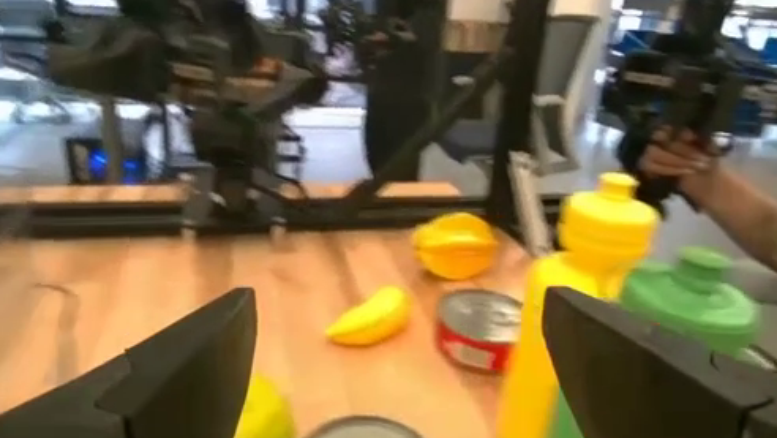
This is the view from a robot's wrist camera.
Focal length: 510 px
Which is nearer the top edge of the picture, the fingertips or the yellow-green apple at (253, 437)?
The fingertips are nearer the top of the picture than the yellow-green apple at (253, 437).
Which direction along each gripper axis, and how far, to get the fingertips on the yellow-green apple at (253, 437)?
Measured from the fingertips in gripper coordinates, the yellow-green apple at (253, 437) lies 6.8 cm to the left, 14.6 cm down and 11.9 cm forward.
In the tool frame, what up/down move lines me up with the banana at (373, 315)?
In the gripper's frame, the vertical correction needed to align with the banana at (373, 315) is 17.6 cm down.
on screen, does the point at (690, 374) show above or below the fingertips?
In the frame, the point at (690, 374) is below the fingertips.
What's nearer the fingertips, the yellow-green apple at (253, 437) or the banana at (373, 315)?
Of the yellow-green apple at (253, 437) and the banana at (373, 315), the one the claw is nearest to is the yellow-green apple.
